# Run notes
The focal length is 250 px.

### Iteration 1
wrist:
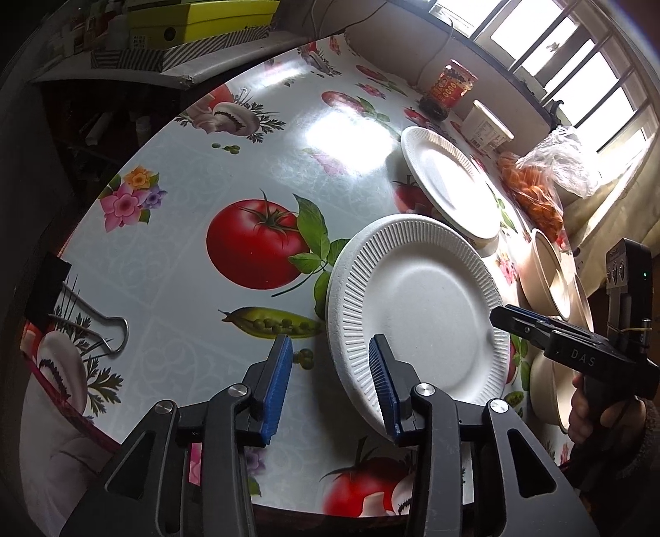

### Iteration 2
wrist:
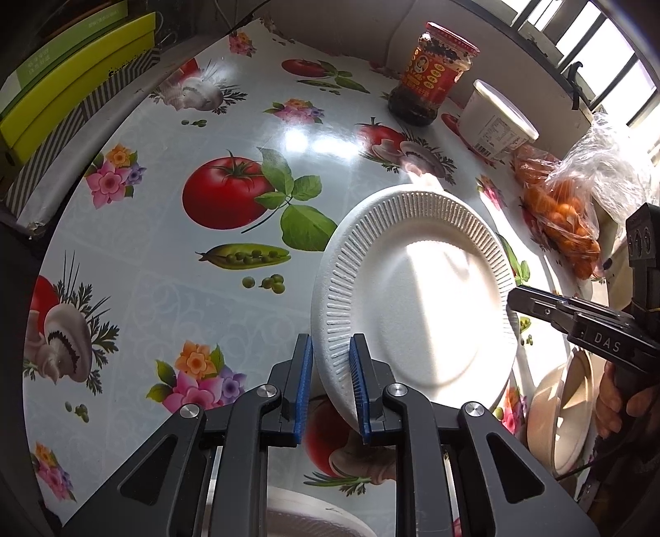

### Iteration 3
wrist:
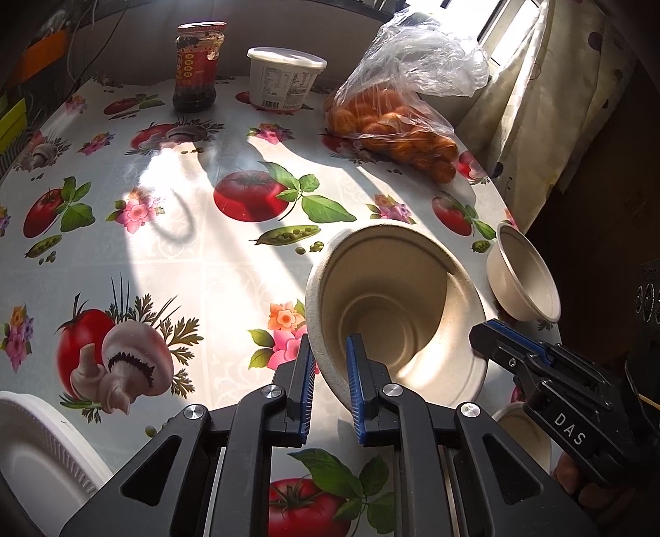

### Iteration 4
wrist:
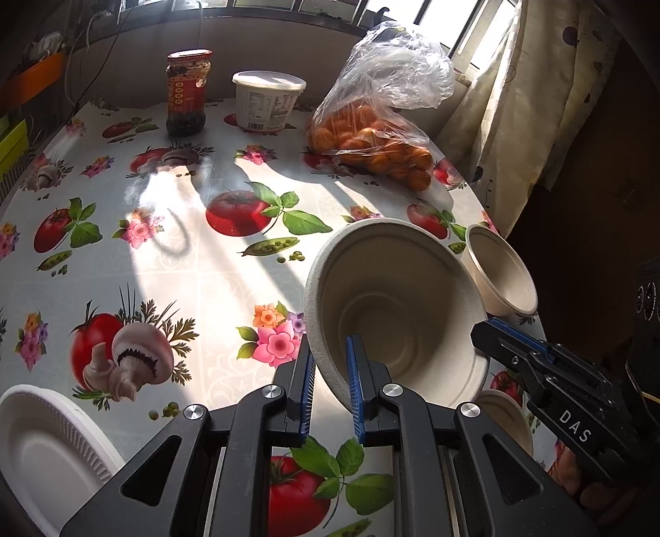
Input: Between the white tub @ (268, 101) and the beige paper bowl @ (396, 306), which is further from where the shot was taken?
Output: The white tub.
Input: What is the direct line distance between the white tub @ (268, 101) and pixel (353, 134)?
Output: 13.7 cm.
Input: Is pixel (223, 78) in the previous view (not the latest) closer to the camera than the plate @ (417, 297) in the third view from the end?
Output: No.
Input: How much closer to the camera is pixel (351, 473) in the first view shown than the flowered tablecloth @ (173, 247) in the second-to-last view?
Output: 4.6 cm.
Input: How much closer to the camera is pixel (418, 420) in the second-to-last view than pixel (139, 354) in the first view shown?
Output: 4.2 cm.
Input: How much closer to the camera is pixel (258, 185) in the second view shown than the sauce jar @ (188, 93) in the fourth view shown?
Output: 7.1 cm.
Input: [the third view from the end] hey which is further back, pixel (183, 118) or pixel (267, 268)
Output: Pixel (183, 118).
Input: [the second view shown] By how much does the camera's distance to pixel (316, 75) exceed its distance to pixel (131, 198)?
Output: 11.7 cm.
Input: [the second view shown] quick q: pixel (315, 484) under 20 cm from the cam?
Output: Yes.
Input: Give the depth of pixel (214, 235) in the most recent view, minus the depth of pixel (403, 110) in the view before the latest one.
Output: -7.3 cm.
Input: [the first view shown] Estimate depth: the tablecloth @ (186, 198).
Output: 15.2 cm.
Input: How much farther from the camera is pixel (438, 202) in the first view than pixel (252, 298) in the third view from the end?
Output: 8.8 cm.
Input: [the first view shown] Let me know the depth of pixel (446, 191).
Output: 27.1 cm.
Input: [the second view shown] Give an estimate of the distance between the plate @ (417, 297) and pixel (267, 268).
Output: 9.7 cm.
